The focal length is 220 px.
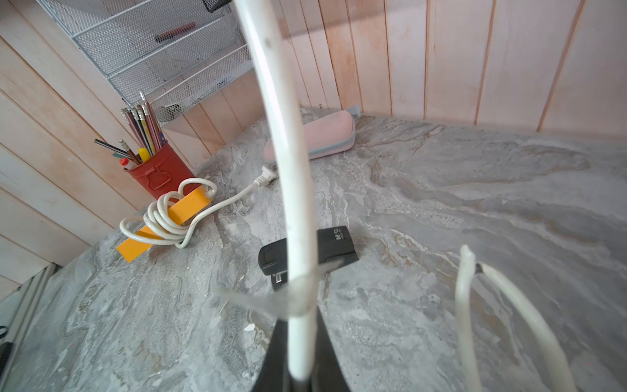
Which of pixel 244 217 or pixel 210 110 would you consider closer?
pixel 244 217

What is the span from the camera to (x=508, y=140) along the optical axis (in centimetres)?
26.7

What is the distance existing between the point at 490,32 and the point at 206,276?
472mm

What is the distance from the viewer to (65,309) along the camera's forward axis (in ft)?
1.273

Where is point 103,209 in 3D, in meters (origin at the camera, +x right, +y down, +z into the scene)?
(-0.522, 0.039, 0.577)

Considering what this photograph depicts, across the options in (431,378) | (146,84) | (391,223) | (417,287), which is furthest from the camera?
(146,84)

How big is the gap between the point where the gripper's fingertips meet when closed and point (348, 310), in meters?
0.131

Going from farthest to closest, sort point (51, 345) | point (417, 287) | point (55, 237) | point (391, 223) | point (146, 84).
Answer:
point (55, 237) → point (146, 84) → point (51, 345) → point (391, 223) → point (417, 287)

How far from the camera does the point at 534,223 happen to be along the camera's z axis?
19.6 centimetres

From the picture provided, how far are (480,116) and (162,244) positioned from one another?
521 mm

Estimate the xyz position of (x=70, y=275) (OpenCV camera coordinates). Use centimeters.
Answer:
(-49.1, 16.4, 46.5)

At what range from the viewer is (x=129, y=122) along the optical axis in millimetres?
406

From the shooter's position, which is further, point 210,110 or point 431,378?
point 210,110

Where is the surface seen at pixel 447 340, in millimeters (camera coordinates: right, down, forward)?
(111, 104, 165)

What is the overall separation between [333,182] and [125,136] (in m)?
0.554

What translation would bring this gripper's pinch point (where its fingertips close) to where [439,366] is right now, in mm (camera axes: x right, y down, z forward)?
(99, 66, 63)

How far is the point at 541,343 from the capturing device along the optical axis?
147 millimetres

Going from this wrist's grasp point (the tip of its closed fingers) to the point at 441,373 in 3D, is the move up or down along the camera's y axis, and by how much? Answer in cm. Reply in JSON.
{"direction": "down", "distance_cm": 6.8}

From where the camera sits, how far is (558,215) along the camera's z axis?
194 mm

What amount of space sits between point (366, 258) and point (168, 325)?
25.8 centimetres

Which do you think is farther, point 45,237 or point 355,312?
point 45,237

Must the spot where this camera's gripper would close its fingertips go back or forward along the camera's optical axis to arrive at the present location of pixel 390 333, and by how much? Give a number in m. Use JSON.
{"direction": "forward", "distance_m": 0.087}

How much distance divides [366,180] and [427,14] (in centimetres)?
23.1

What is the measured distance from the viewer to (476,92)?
31.4cm

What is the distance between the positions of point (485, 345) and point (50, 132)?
792 millimetres

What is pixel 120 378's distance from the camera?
25.2cm

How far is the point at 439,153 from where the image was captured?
297 mm
